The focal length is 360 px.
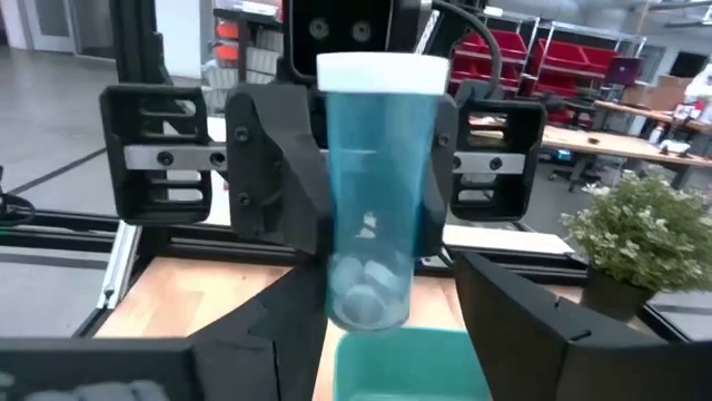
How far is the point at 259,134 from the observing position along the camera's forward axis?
0.126 metres

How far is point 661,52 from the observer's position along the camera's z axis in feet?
12.994

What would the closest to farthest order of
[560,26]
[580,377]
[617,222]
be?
[580,377], [617,222], [560,26]

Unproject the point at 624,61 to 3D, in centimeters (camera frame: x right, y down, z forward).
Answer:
(269.7, -141.6, 360.3)

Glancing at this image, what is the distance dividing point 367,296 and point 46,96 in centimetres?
512.5

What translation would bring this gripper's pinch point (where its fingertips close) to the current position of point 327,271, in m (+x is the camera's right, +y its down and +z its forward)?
(-0.018, -0.001, -0.019)

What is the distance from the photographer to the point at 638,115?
10.493ft

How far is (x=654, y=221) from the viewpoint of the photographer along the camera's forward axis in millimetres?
416

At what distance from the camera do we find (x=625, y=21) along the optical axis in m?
4.160

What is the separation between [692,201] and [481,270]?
1.629 ft

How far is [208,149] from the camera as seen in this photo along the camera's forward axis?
0.144 m

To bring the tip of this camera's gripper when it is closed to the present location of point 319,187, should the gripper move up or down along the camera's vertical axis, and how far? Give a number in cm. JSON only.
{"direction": "up", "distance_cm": 2.2}

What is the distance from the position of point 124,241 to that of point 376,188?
18.33 inches

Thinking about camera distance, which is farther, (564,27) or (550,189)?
(564,27)

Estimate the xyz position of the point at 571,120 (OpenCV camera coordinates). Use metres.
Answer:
(2.202, -0.837, 3.688)

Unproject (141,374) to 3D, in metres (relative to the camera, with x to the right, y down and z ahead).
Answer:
(-0.022, 0.017, 0.036)

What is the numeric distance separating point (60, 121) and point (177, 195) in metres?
4.169

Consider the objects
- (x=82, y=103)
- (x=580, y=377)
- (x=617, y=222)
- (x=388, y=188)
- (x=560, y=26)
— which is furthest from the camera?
(x=560, y=26)

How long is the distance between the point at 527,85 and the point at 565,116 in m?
0.600

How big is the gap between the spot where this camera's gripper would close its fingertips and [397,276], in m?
0.025

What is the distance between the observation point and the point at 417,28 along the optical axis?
0.540ft

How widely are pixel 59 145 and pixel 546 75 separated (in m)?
4.675

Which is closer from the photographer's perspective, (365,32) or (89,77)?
(365,32)

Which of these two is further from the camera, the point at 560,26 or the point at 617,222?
the point at 560,26

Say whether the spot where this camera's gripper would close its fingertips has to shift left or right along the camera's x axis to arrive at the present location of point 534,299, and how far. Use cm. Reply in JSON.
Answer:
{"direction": "right", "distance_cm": 2.5}

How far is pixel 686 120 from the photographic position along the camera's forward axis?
2560mm

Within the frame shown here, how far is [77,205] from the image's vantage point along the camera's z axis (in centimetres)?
214.1
